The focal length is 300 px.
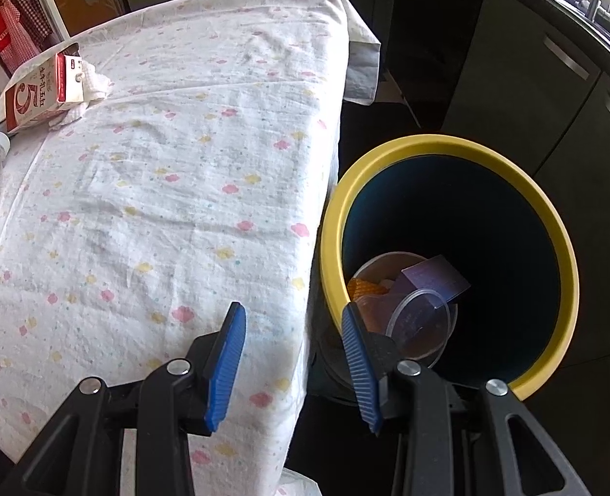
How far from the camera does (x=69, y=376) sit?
0.386ft

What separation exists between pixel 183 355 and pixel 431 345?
257 millimetres

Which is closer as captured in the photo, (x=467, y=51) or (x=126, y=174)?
(x=126, y=174)

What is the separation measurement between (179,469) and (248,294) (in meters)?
0.10

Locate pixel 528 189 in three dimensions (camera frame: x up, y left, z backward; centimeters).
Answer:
(5.3, -21.3, -22.4)

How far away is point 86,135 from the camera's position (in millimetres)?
199

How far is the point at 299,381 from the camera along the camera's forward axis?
0.13 m

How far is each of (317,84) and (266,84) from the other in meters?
0.04

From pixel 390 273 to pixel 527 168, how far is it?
0.48 metres

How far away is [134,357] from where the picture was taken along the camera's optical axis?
12.5 cm

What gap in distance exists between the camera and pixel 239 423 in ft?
0.37

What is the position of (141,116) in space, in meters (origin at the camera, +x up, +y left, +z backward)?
(0.107, 0.133, -0.202)

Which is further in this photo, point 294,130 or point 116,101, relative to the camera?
point 116,101

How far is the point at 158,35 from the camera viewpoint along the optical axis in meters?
0.28

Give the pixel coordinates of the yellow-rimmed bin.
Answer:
(561, 259)

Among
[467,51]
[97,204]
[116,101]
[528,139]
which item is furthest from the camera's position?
[467,51]

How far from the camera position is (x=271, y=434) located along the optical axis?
0.11 metres

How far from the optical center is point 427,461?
0.05 metres
